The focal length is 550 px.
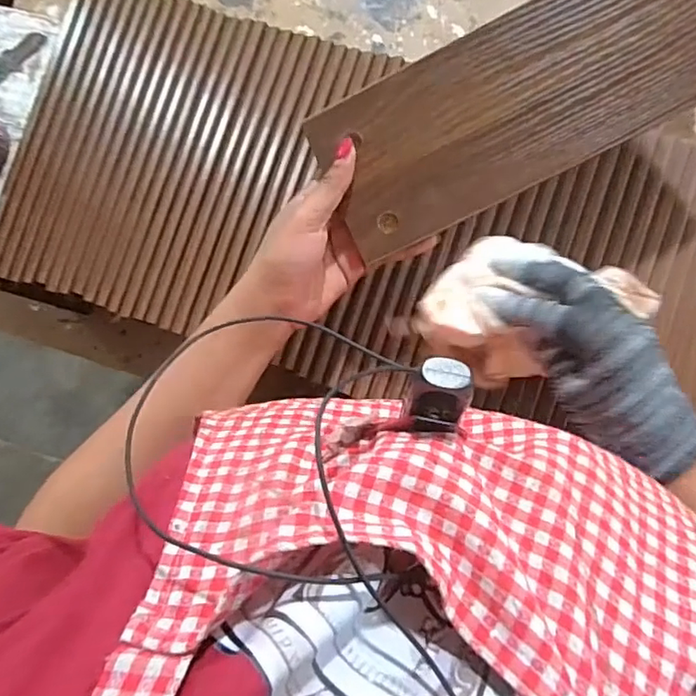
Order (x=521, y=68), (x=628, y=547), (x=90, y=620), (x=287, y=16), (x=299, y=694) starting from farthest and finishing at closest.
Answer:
(x=287, y=16) > (x=521, y=68) > (x=628, y=547) > (x=90, y=620) > (x=299, y=694)

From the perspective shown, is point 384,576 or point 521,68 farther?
point 521,68

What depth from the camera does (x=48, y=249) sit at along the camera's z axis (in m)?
0.516

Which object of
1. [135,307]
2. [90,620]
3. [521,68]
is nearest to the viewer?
[90,620]

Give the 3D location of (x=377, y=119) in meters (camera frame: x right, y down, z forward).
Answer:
(0.021, -0.165, 0.400)

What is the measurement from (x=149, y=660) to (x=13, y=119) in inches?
22.39

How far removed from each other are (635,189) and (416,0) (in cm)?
34.8

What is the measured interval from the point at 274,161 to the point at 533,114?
0.754ft

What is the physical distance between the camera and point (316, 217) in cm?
38.7

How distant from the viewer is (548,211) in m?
0.470

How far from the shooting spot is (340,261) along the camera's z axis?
424 millimetres

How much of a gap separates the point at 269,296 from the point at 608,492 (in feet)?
0.813

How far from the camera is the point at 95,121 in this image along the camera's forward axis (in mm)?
524

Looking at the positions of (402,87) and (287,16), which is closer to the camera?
(402,87)

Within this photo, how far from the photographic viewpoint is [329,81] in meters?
0.510

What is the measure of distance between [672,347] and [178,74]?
502 mm

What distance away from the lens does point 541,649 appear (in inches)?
6.82

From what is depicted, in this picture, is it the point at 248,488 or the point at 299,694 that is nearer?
the point at 299,694

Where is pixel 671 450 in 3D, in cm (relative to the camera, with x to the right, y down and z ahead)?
(19.3, 6.1, 32.9)

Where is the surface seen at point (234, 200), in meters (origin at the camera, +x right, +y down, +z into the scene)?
(-0.104, -0.135, 0.506)

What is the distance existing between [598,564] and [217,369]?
268 mm

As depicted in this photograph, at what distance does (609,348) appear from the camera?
335 mm

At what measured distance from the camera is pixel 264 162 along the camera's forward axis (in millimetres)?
506
